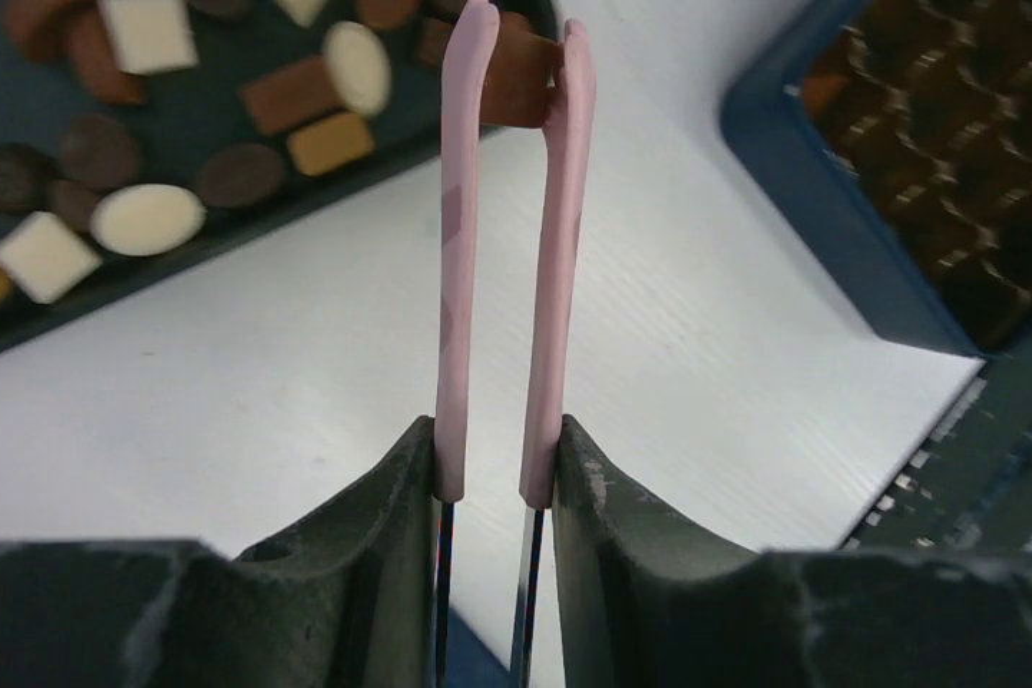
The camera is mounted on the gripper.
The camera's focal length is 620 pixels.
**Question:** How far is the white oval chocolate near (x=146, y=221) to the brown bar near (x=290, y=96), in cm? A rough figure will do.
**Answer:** 8 centimeters.

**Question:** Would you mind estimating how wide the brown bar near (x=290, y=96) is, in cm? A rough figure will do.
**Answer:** 2 centimeters.

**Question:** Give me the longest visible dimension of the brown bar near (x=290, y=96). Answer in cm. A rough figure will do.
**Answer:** 4 centimeters.

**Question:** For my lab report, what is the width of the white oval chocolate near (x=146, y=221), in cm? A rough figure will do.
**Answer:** 3 centimeters.

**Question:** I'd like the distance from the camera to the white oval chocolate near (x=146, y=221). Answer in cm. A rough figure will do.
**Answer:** 25 centimeters.

